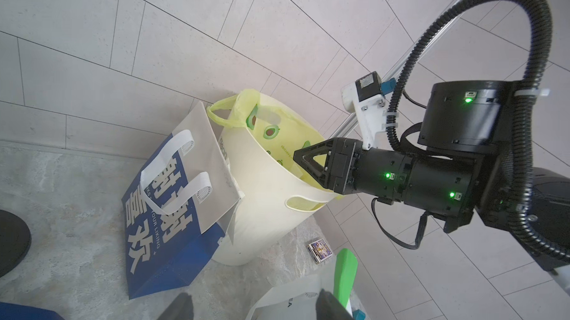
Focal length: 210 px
end effector to the bag seen at (179, 201) axial: 20.2 centimeters.
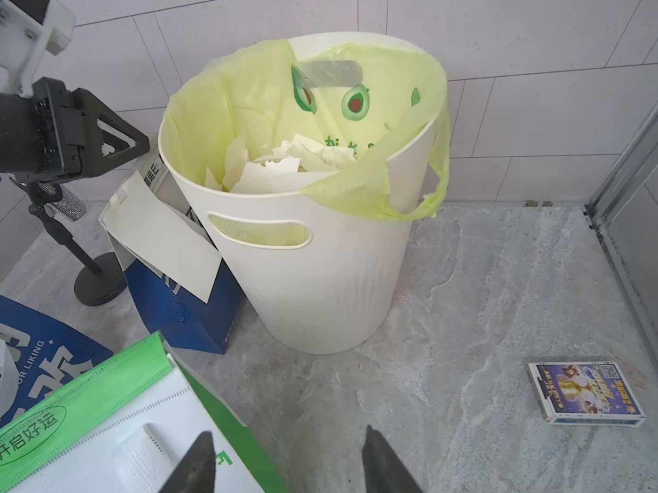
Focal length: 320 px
end effector to the pale round plastic bin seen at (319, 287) axial: 21.4 centimeters.
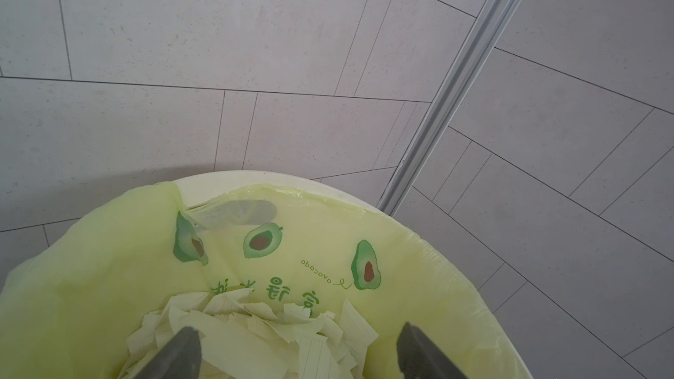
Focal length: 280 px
end effector to the bag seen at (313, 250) axial: 14.4 centimeters.
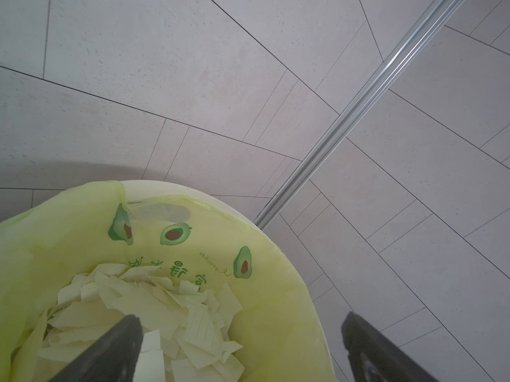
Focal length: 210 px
end effector to the bag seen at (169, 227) axial: 15.5 centimeters.
